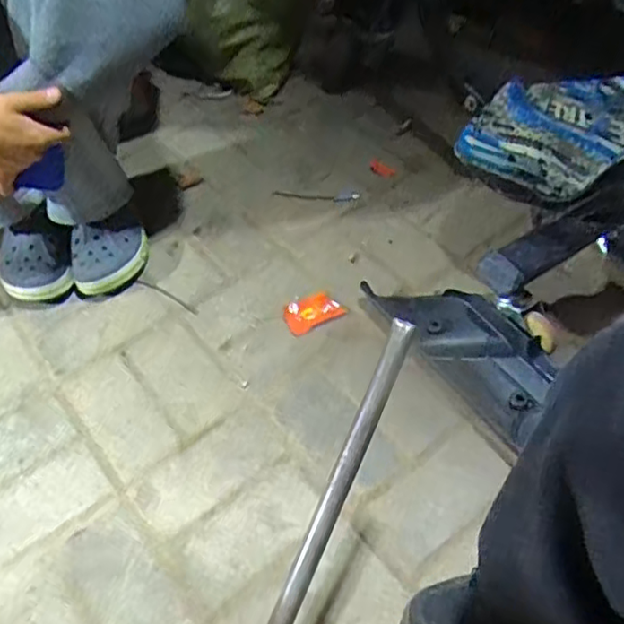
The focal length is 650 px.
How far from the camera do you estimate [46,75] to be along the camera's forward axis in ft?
2.507

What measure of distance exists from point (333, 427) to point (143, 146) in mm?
639

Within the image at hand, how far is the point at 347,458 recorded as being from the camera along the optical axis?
52.4 cm

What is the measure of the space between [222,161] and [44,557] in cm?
67.9

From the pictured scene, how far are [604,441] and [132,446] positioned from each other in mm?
653

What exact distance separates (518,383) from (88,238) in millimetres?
656

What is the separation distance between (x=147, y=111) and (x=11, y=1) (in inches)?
20.08

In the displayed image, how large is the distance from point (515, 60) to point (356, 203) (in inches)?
14.69

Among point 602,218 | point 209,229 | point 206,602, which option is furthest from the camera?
point 209,229

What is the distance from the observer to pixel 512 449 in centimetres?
80.9

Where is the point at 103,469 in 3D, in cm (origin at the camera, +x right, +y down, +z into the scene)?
(-26.3, 19.9, 81.7)

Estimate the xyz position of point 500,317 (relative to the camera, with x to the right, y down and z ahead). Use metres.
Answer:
(0.249, 0.008, 0.853)

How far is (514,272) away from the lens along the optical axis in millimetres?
801

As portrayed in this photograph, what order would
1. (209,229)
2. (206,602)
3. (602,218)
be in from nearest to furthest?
(206,602) → (602,218) → (209,229)

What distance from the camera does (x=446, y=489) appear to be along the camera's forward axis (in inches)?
30.86

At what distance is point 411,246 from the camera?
1004 mm

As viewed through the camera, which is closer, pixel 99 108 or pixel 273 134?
pixel 99 108

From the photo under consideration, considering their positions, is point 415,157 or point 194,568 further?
point 415,157

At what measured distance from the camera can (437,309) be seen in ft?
2.931

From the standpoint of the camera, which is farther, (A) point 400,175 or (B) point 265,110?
(B) point 265,110

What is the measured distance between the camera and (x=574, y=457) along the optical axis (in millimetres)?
337

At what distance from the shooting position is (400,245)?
3.272ft

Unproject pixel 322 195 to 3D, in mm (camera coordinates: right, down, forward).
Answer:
(17, -190, 1059)
